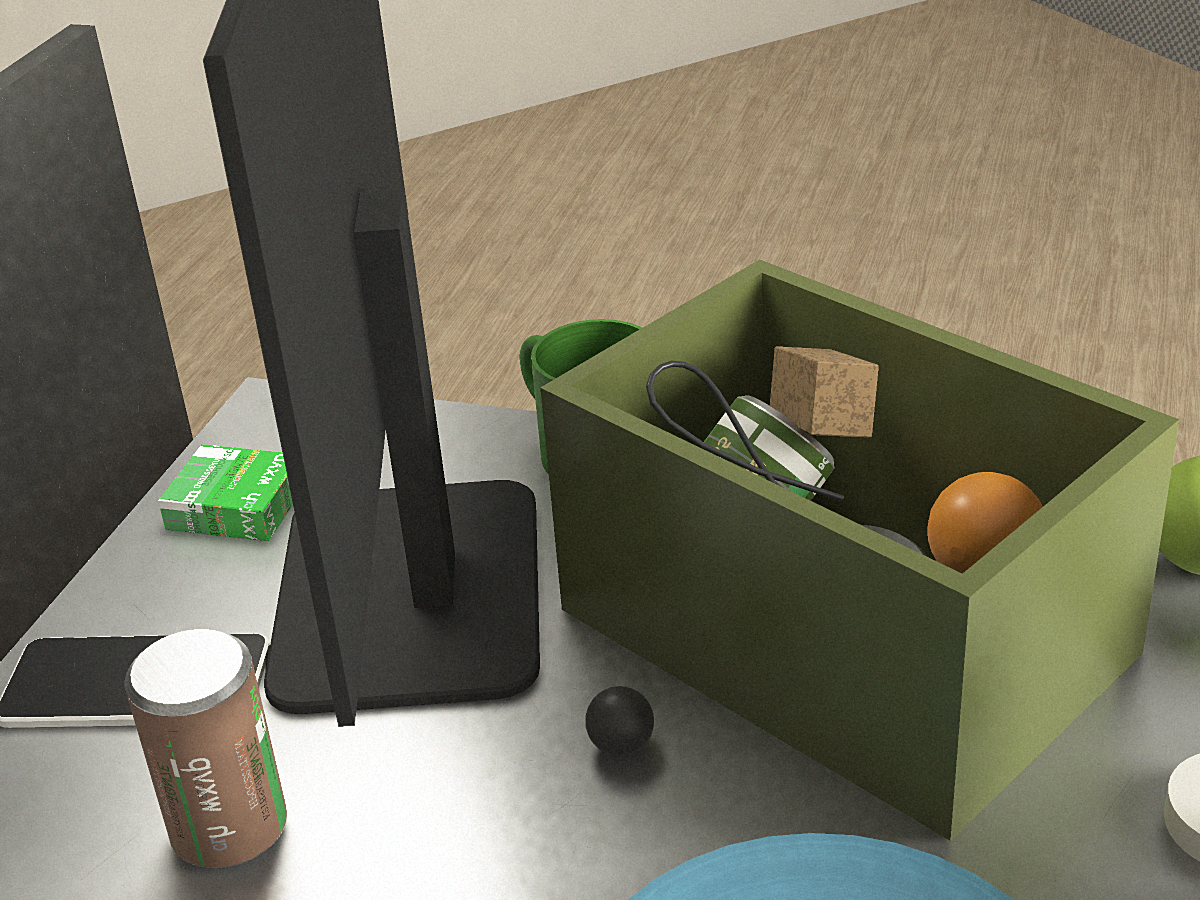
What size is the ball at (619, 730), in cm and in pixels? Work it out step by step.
Real size ~ 3.9 cm
Edges: (619, 686), (619, 755)
Size in the image = 755 - 686 = 69 px
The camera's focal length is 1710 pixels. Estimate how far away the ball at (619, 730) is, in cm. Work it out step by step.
Depth = focal length * real size / size in the image = 1710 * 3.9 / 69 = 96.7 cm
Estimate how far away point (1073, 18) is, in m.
4.373
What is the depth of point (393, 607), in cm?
110.1
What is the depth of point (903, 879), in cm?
88.4
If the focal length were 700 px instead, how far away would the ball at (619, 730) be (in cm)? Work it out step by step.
Depth = focal length * real size / size in the image = 700 * 3.9 / 69 = 39.6 cm
